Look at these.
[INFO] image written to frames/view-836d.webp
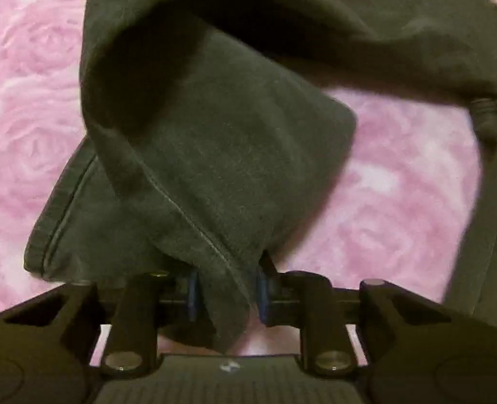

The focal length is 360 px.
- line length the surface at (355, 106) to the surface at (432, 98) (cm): 7
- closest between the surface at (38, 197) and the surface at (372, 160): surface at (38, 197)
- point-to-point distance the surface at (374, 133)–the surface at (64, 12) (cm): 29
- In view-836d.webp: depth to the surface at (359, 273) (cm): 18
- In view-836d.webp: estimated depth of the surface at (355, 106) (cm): 22
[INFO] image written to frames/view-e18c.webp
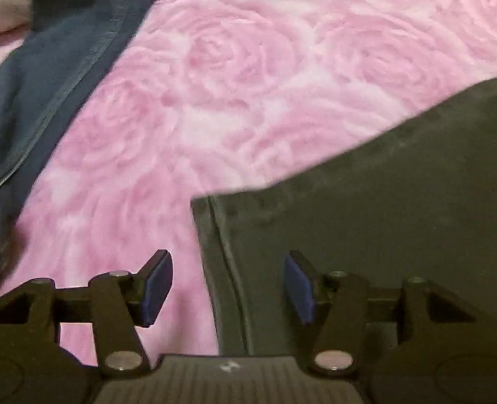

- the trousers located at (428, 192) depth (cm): 19
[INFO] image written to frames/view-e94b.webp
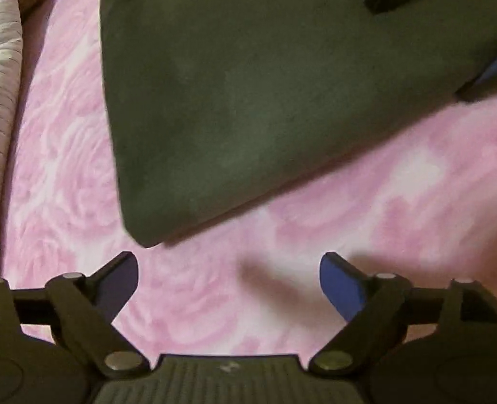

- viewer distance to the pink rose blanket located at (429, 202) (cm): 15
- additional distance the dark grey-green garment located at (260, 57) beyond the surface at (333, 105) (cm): 3
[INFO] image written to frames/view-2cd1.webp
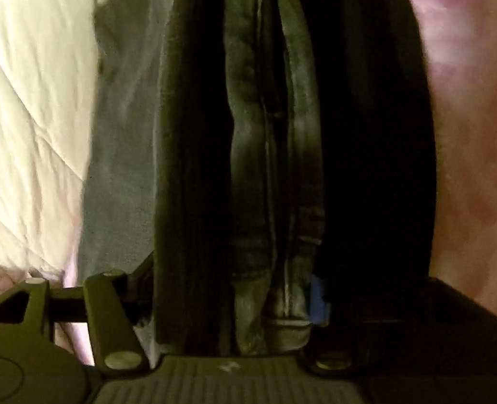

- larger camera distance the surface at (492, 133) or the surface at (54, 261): surface at (54, 261)
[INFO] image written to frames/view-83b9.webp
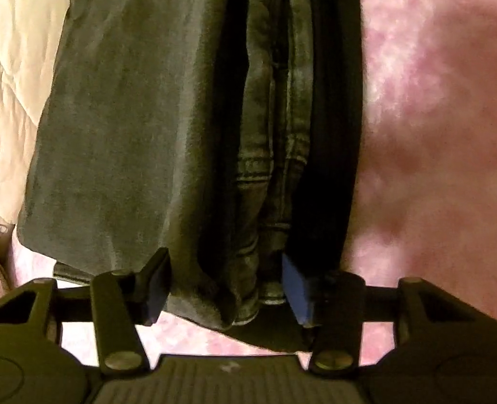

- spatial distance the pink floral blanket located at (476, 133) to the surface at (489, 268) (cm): 6
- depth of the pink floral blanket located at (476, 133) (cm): 14
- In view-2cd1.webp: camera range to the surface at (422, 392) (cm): 5
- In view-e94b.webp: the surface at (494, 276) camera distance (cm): 12
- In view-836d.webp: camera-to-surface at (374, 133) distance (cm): 21
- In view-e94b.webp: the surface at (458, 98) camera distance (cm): 15
